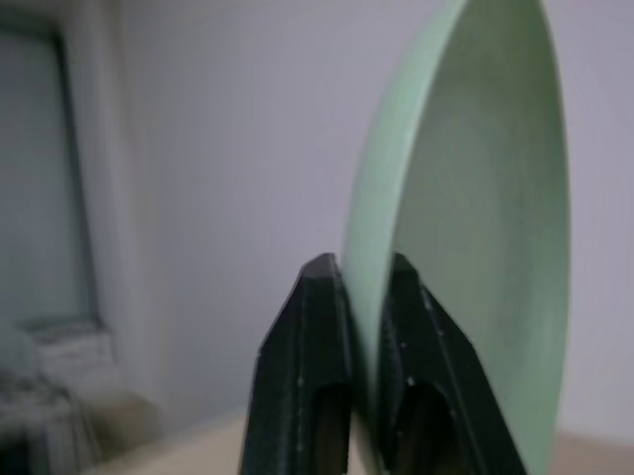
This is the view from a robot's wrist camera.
What's the range from the camera to the spot at pixel x=403, y=142, in cm? Just the number. 6.5
How far back is the spot at pixel x=515, y=393 relative to the spot at pixel x=405, y=145, as seen by the camera, in cm? Just the number. 11.2
Need the closer of the spot at pixel x=524, y=275 and the spot at pixel x=377, y=413 to the camera. spot at pixel x=377, y=413
Does the spot at pixel x=284, y=312 lie farther from the camera than the spot at pixel x=518, y=319? Return a boolean. False
